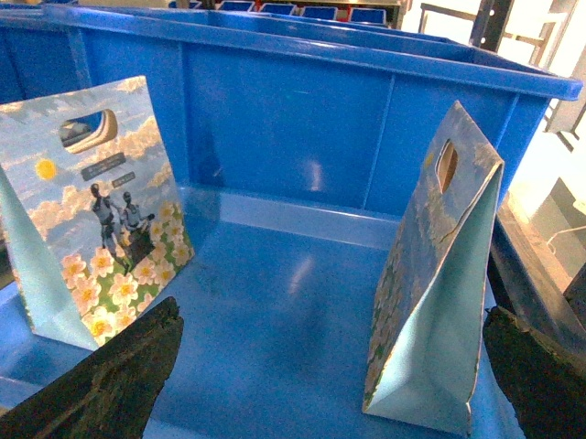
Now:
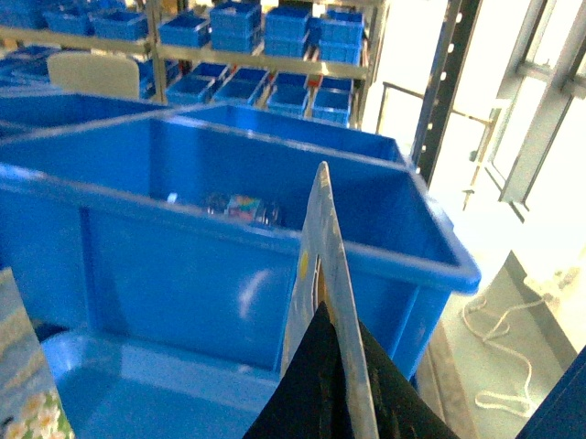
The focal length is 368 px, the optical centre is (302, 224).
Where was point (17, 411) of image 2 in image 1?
[157, 211]
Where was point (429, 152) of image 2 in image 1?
[489, 45]
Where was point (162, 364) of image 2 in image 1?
[258, 206]
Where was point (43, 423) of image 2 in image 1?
[173, 232]
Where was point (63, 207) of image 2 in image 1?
[166, 47]
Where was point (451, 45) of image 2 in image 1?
out of view
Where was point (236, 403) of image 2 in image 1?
[329, 238]
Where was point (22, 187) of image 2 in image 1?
[129, 28]
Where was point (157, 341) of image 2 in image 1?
[251, 188]
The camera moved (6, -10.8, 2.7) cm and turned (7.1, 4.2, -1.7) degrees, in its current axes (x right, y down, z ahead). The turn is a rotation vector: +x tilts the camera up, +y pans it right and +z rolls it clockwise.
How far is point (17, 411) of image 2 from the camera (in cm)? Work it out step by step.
In image 1: (157, 211)
Lens distortion: small
Corrected for the turn = (157, 211) rotated by (-7.1, -4.2, 1.7) degrees = (124, 252)
Shift in y = 252 − 411 = -159 px
Pixels from centre = 252 − 224 = 28 px
Depth = (focal length × move down − pixels from centre × move ahead) ÷ shift = (368 × (-10.8) − 28 × 2.7) ÷ (-159) = (-3974.4 − 75.6) ÷ (-159) = -4050 ÷ (-159) = 25.5 cm
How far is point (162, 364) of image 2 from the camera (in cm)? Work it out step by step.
In image 1: (258, 206)
Lens distortion: small
Corrected for the turn = (258, 206) rotated by (-7.1, -4.2, 1.7) degrees = (230, 250)
Shift in y = 250 − 364 = -114 px
Pixels from centre = 250 − 224 = 26 px
Depth = (focal length × move down − pixels from centre × move ahead) ÷ shift = (368 × (-10.8) − 26 × 2.7) ÷ (-114) = (-3974.4 − 70.2) ÷ (-114) = -4044.6 ÷ (-114) = 35.5 cm
